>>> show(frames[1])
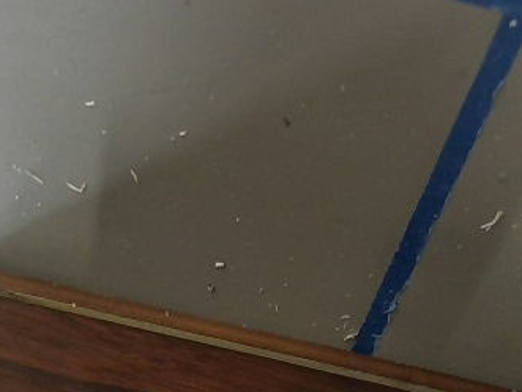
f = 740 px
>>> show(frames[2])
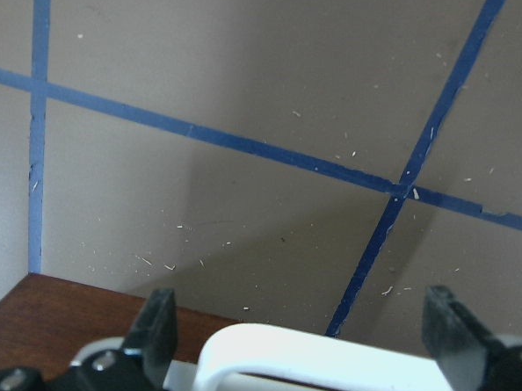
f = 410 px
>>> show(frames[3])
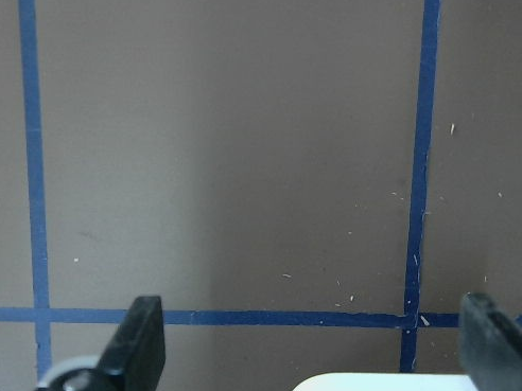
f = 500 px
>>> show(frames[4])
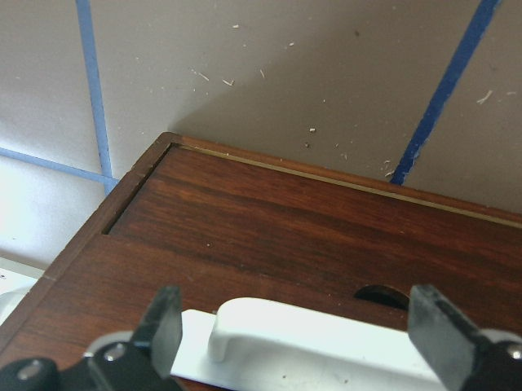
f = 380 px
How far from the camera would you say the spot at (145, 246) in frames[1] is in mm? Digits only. 306
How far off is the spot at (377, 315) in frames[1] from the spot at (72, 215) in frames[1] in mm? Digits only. 135
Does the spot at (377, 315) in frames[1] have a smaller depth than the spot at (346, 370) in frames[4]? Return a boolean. false
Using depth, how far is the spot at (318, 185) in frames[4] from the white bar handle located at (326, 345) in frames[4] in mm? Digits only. 118
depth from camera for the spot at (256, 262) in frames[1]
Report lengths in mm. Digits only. 305
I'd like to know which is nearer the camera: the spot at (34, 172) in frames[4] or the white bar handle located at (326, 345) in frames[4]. white bar handle located at (326, 345) in frames[4]
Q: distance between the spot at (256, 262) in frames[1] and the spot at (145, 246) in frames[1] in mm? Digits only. 47
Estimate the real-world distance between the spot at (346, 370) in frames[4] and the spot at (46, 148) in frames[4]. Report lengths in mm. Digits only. 309
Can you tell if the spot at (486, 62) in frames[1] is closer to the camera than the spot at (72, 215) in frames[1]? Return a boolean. true
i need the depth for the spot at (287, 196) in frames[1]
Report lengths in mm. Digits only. 289
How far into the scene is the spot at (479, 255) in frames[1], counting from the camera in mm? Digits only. 295
